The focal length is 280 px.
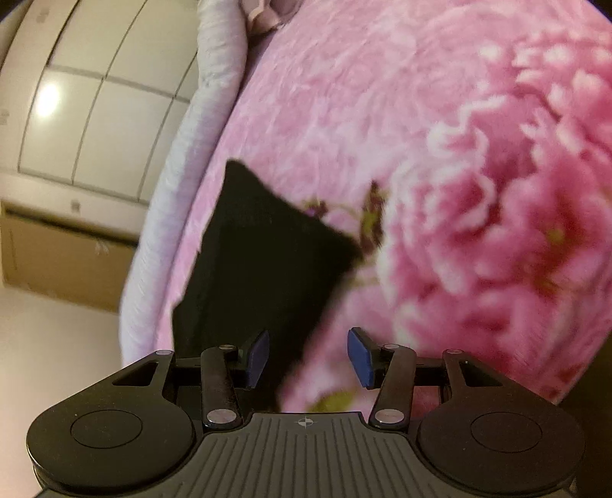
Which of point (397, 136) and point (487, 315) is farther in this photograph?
point (397, 136)

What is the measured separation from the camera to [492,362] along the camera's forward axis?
9.0 cm

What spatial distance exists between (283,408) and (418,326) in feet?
0.428

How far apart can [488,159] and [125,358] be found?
1349 mm

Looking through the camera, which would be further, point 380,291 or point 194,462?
point 380,291

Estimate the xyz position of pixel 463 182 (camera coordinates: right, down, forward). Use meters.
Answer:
(0.076, -0.039, 0.114)

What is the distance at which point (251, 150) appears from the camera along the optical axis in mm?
450

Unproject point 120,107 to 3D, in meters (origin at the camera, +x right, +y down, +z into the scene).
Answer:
(-1.364, -1.177, 1.535)

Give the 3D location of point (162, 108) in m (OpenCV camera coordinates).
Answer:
(-1.066, -1.192, 1.712)

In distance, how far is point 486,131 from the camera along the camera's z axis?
0.104 meters

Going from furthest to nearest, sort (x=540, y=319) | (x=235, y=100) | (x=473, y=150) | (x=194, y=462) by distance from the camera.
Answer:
(x=235, y=100), (x=473, y=150), (x=540, y=319), (x=194, y=462)

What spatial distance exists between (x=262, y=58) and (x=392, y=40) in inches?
23.79

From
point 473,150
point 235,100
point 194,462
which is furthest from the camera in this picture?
point 235,100

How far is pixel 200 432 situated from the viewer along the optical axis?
0.173ft

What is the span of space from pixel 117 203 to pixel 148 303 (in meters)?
1.469

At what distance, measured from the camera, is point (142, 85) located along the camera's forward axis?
1543 mm

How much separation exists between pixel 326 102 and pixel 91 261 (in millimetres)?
2335

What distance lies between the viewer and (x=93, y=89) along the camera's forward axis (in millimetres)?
1349

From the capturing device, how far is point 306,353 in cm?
19.1

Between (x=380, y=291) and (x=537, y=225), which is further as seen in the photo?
(x=380, y=291)

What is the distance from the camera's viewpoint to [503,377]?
0.063m

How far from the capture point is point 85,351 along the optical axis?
1651mm

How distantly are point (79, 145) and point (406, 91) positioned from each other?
2.332m
